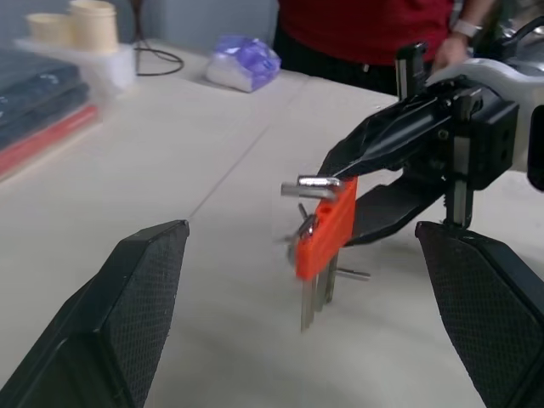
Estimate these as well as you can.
Range to the spot at pixel (473, 75)? Answer in centimetres.
Answer: 16.3
Can you tell how far the spot at pixel (359, 224) is from the camera? Answer in centimetres.
Answer: 15.7
What distance is the spot at pixel (280, 31) from the camera at? Answer in centimetres.
Answer: 77.7
Does the spot at pixel (49, 73) or the spot at pixel (495, 253) sit farther from the camera?
Answer: spot at pixel (49, 73)
Give me the range from the camera to the spot at pixel (405, 191). Answer in centimetres.
Answer: 17.5
how far is the spot at pixel (280, 31) from the spot at pixel (405, 191) in real life
Answer in centimetres.
Answer: 72.5
